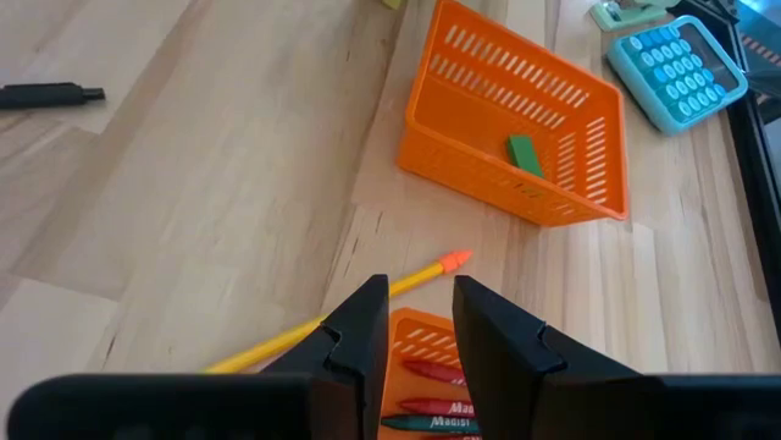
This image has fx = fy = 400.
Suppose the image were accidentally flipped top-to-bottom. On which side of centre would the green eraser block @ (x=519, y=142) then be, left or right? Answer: right
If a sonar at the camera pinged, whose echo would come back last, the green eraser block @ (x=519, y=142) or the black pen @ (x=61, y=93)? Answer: the green eraser block
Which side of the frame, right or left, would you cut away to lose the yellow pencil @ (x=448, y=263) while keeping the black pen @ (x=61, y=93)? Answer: right
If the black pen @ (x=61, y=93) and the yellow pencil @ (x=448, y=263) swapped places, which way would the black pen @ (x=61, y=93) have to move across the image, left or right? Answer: right
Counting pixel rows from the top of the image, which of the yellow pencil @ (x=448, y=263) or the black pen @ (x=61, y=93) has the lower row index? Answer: the black pen
